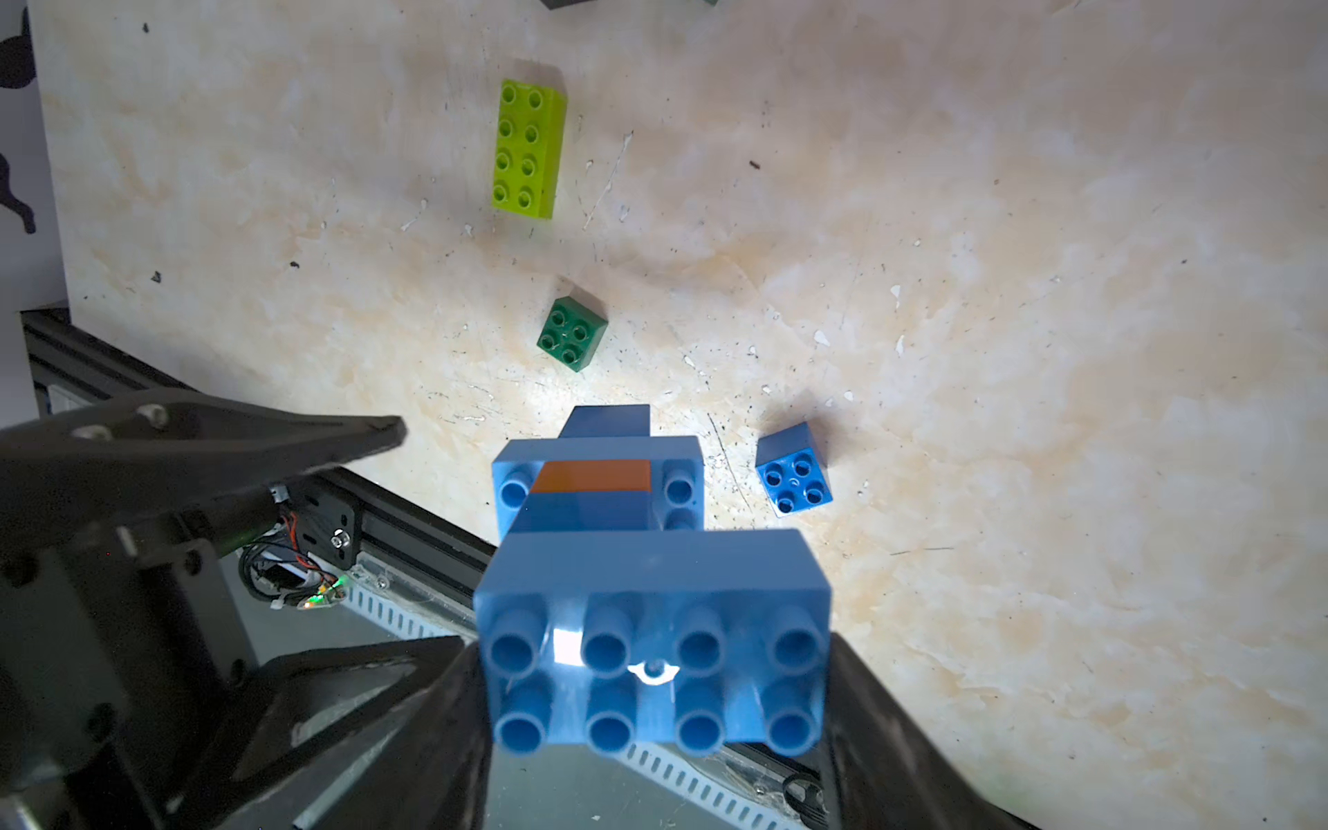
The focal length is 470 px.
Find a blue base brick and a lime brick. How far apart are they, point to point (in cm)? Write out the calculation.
Blue base brick: at (790, 471), depth ≈ 25.2 cm
Lime brick: at (532, 108), depth ≈ 25.3 cm
Offset in the image plane ≈ 23.1 cm
Depth offset = 25.3 − 25.2 = 0.1 cm
Distance = √(offset in the image plane² + depth offset²) = √(23.1² + 0.1²) = 23.1 cm
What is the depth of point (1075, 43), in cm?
20.5
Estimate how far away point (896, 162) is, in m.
0.234
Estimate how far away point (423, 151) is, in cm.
30.1
